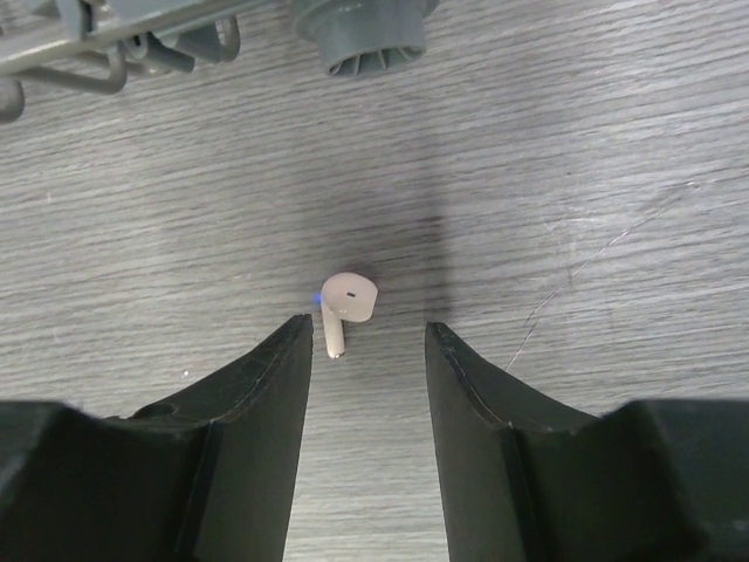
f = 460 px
The cream-white earbud is located 1.5cm from the end effector's fingertips.
